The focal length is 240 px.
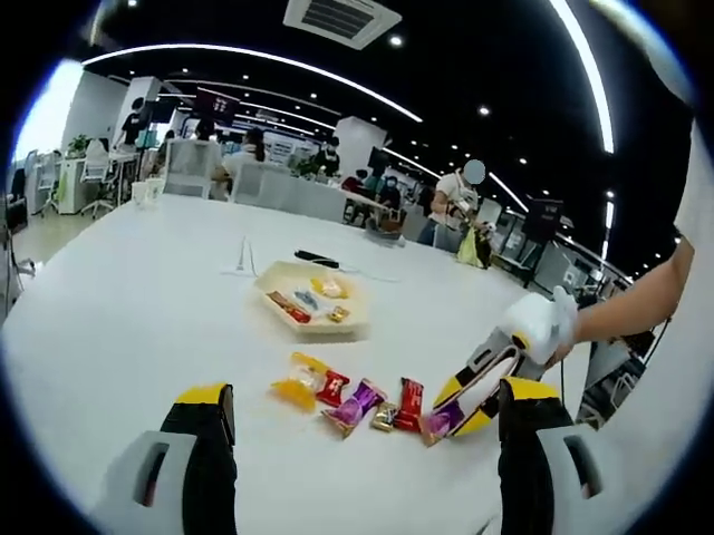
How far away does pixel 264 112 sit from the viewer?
4529mm

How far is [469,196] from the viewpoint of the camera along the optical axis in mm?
1484

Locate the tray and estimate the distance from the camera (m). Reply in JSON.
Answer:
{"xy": [292, 271], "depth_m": 0.472}

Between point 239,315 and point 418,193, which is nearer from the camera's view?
point 239,315

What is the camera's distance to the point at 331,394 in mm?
247

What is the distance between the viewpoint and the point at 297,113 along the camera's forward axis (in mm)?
4674

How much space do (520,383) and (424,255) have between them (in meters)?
1.096

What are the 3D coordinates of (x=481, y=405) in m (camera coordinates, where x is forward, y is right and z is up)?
(0.222, 0.140, -0.155)

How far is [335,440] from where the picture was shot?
0.199m

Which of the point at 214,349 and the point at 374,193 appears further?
the point at 374,193

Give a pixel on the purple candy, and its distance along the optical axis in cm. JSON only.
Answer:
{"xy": [441, 422], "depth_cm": 23.7}

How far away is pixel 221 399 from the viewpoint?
0.077 meters

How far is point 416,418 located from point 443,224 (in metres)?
1.477

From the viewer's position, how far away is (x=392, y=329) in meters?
0.438

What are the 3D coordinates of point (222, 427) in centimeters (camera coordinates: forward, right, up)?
(6.1, -5.1, -5.6)

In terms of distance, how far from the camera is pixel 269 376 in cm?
24.6

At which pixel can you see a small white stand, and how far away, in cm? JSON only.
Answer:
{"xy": [243, 261], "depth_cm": 47.1}

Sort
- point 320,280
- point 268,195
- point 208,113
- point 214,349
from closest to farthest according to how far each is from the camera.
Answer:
point 214,349
point 320,280
point 268,195
point 208,113

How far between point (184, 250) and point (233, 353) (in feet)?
1.040

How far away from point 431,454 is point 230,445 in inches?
9.55
